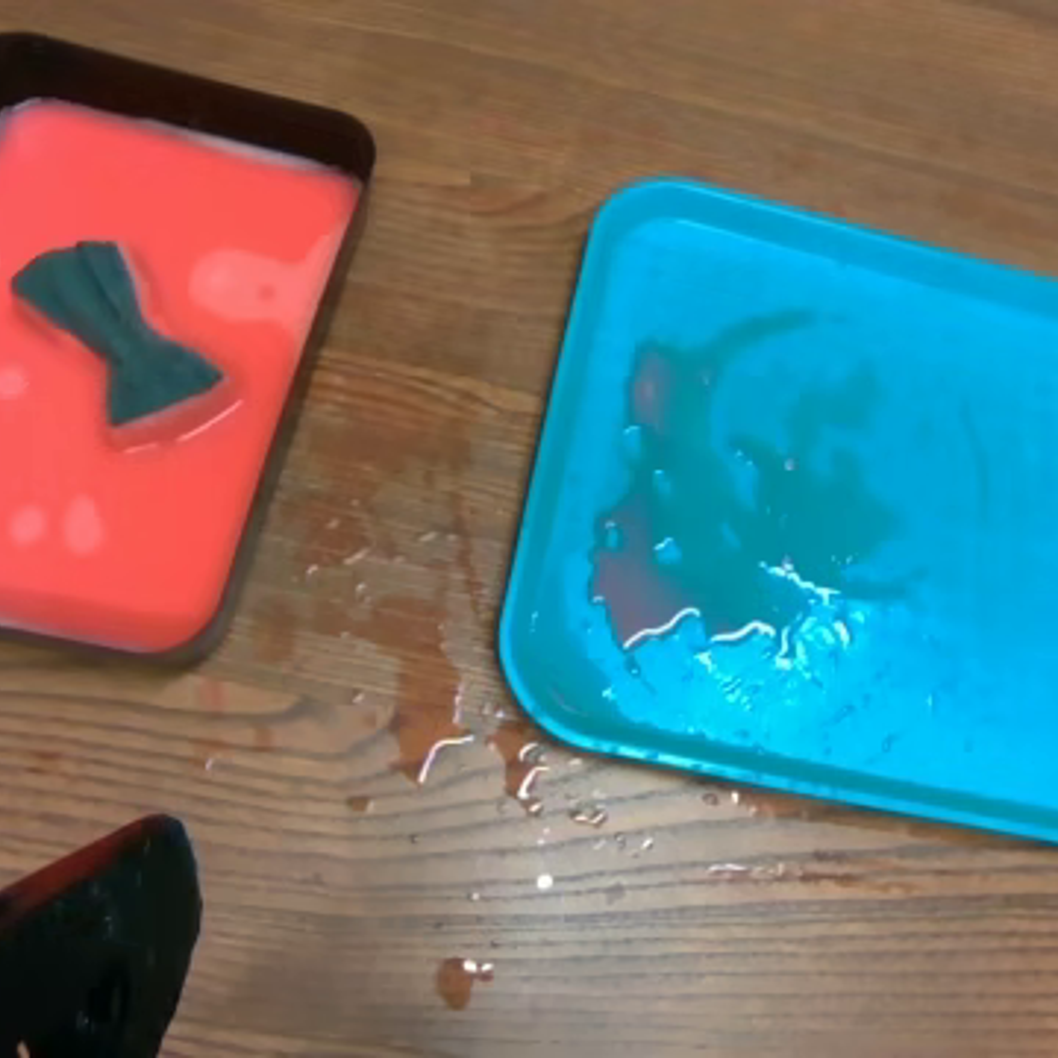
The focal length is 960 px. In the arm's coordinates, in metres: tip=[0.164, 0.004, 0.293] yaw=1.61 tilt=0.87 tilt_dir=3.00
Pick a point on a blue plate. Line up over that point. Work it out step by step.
Blue plate: pixel (924, 577)
Where the gripper would land: (490, 912)
Offset right in the picture: about 0.195 m
Offset up in the picture: about 0.151 m
Picture right, in the arm's axes = (cos(yaw), sin(yaw)) = (cos(1.61), sin(1.61)) = (-0.039, 0.999)
Picture up, in the arm's axes = (-sin(yaw), cos(yaw)) = (-0.999, -0.039)
Move = offset right * picture right + offset up * picture up = 0.195 * (-0.039, 0.999) + 0.151 * (-0.999, -0.039) = (-0.158, 0.189) m
Target = tip + move = (0.164, 0.004) + (-0.158, 0.189) = (0.006, 0.193) m
Length of the move = sqrt((-0.158)^2 + 0.189^2) = 0.246 m
Lined up to begin with (within 0.02 m)? 0.246 >= 0.02, so no
